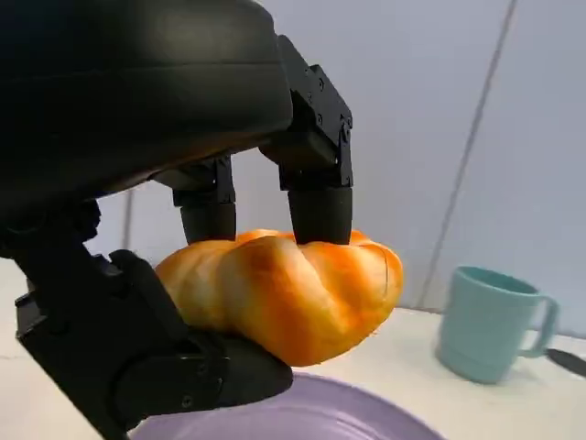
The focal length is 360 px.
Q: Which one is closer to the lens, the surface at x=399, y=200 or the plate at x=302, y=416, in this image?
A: the plate at x=302, y=416
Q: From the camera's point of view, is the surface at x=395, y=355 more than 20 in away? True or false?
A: false
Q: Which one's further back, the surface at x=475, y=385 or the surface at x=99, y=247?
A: the surface at x=99, y=247
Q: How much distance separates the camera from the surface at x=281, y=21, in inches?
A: 14.0 in
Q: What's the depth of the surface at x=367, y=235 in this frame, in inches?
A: 16.5 in
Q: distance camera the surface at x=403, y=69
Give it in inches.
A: 14.3 in
